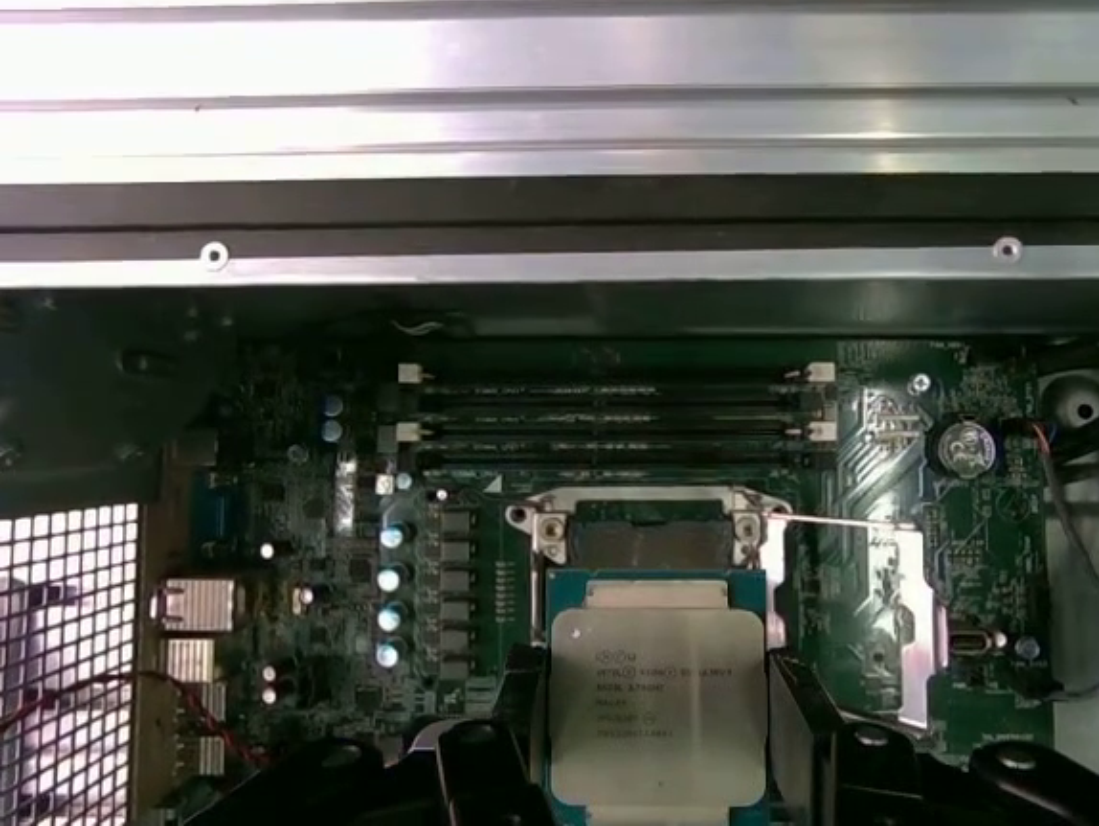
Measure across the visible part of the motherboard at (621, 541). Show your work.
Physical span ≈ 30.5 cm
Opposite edges: (192, 535), (1043, 547)
Span in the image = √((1043 − 192)² + (547 − 535)²) = 851 px
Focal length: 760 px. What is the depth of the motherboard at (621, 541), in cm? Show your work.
Depth = focal length × physical span ÷ span in the image = 760 × 30.5 ÷ 851 = 27.2 cm
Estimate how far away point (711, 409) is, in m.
0.275
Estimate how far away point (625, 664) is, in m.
0.146
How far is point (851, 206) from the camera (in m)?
0.129
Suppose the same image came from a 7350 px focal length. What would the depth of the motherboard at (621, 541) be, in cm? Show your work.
Depth = focal length × physical span ÷ span in the image = 7350 × 30.5 ÷ 851 = 263.4 cm
